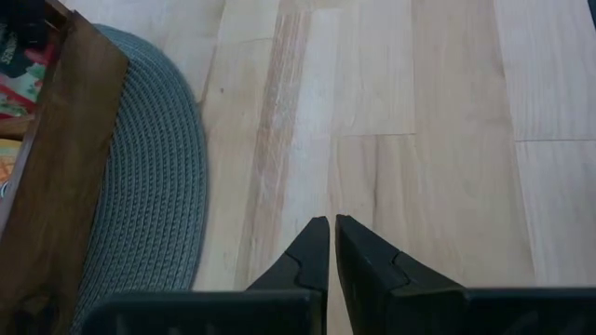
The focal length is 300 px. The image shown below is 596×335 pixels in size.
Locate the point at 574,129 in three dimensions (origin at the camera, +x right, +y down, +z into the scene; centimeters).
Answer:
(13.3, -2.0, 14.5)

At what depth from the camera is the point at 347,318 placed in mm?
142

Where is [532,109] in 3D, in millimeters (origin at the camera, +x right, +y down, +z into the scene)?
(119, -31, 153)

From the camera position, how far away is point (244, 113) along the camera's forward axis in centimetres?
19.9

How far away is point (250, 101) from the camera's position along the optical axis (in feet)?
0.659

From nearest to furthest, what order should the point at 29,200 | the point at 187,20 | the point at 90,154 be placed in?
the point at 29,200
the point at 90,154
the point at 187,20

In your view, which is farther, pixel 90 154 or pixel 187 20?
pixel 187 20

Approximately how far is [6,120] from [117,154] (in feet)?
0.206

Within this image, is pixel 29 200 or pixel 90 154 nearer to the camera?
pixel 29 200

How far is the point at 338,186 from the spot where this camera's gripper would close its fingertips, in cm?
5.7

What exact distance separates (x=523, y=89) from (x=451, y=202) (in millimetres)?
74

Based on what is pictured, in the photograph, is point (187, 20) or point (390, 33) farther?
point (187, 20)

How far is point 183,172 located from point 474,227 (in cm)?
16.7

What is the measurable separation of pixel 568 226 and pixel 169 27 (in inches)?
11.67

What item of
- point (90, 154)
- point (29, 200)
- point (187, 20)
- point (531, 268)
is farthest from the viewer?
point (187, 20)

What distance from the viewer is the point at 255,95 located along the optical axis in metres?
0.202

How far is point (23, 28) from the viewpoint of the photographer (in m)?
0.185

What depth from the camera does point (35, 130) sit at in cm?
17.4

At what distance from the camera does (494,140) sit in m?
0.152

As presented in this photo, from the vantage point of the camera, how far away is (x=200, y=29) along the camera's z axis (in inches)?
9.47

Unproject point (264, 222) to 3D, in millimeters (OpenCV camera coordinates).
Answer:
(-20, 29, 169)

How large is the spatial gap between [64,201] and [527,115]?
0.270 m

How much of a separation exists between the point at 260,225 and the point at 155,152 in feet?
0.315

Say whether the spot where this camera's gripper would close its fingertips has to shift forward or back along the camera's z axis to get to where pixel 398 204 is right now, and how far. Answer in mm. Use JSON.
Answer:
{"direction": "forward", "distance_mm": 44}

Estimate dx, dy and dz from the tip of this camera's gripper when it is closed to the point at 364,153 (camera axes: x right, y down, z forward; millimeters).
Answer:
(25, -29, 58)

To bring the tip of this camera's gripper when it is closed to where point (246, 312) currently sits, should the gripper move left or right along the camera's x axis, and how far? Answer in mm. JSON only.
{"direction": "left", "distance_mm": 16}

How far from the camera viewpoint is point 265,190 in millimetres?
176
